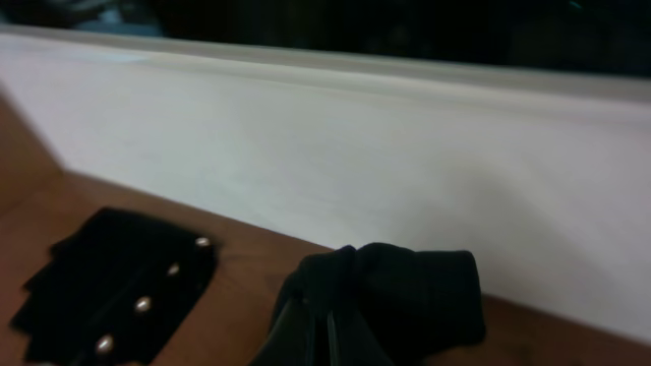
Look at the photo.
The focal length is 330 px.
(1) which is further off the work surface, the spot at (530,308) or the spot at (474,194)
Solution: the spot at (474,194)
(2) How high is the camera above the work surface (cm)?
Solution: 55.7 cm
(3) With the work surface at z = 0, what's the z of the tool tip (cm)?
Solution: 46.7 cm
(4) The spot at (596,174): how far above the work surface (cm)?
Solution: 29.3 cm
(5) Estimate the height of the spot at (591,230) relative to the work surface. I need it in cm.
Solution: 20.8 cm
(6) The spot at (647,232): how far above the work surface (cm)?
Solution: 22.4 cm
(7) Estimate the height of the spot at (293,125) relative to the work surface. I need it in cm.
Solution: 28.3 cm
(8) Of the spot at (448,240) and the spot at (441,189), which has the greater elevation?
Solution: the spot at (441,189)
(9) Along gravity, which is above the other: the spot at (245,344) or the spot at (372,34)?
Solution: the spot at (372,34)
